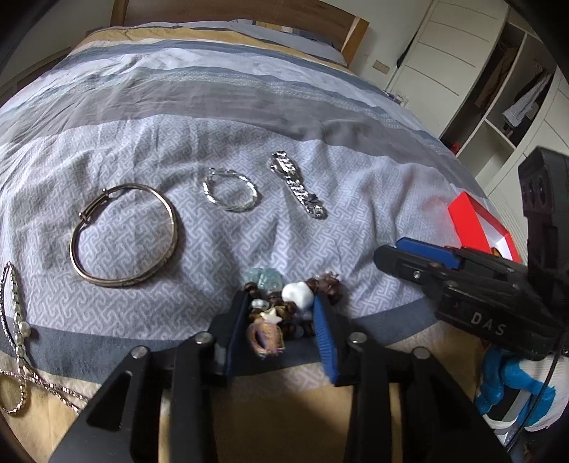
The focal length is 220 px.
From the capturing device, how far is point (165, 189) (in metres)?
0.122

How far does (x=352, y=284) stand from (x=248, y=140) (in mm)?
145

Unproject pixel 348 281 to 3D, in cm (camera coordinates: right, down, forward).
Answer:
(4.0, 2.5, 12.5)

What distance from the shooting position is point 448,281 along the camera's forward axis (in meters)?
0.086

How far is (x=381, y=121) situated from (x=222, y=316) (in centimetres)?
44.6

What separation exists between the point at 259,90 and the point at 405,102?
5.734 ft

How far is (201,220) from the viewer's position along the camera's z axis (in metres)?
0.119

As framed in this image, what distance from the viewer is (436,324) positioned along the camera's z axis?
0.412 ft

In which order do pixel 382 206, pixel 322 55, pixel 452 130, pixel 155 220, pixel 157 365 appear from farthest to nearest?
1. pixel 452 130
2. pixel 322 55
3. pixel 382 206
4. pixel 155 220
5. pixel 157 365

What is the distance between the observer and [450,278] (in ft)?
0.290

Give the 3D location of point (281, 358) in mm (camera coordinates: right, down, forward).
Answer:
(0, 54, 89)

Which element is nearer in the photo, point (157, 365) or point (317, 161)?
point (157, 365)

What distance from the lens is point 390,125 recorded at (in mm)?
367

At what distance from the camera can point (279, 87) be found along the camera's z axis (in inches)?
12.08

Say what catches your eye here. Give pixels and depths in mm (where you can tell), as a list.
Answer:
- twisted silver bracelet (229,190)
- silver watch (298,183): 167 mm
- plain bangle (124,234)

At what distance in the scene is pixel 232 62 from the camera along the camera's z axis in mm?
377

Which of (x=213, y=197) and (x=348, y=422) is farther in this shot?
(x=213, y=197)

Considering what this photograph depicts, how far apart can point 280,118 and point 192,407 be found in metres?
0.257
